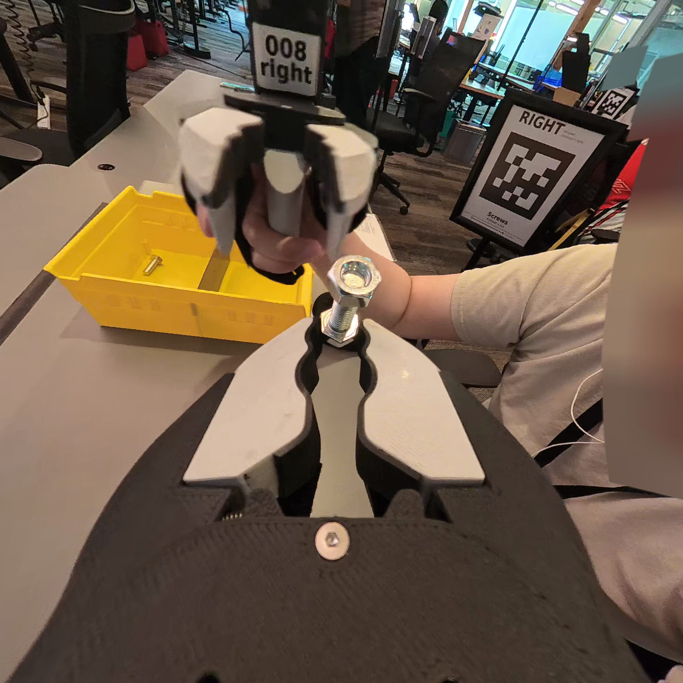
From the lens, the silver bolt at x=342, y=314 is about 4.4 in away.
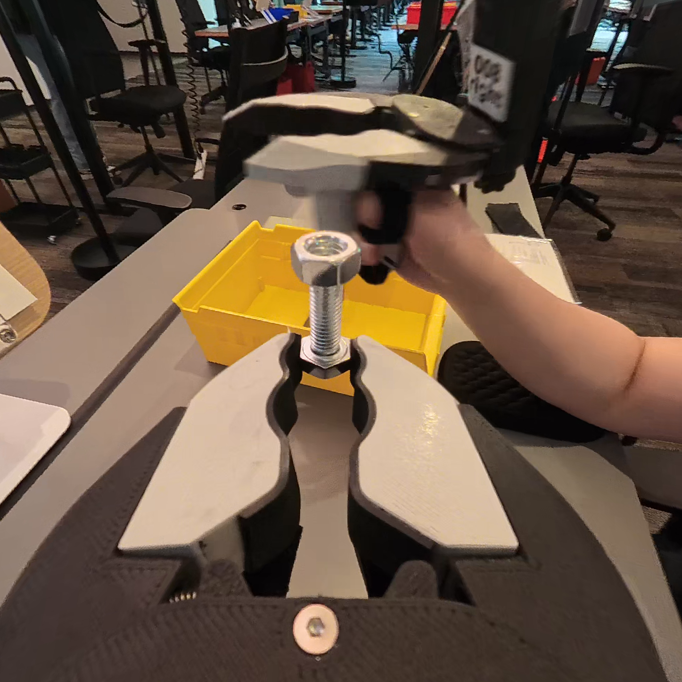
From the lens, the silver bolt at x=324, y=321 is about 4.4 in away.
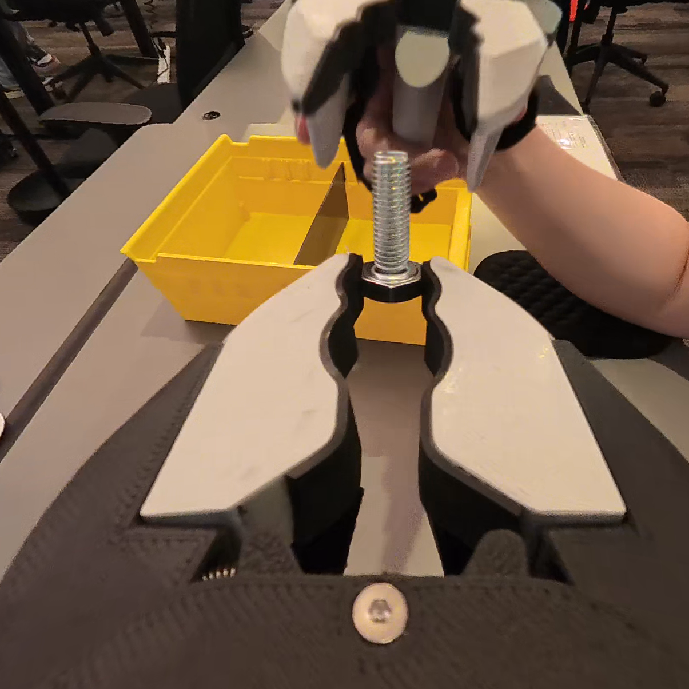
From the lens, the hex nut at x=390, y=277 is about 4.8 in away.
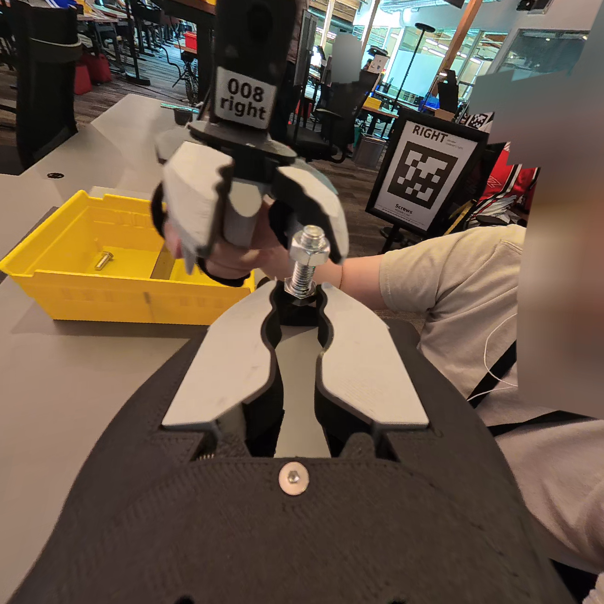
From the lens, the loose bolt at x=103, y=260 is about 17.5 in away.
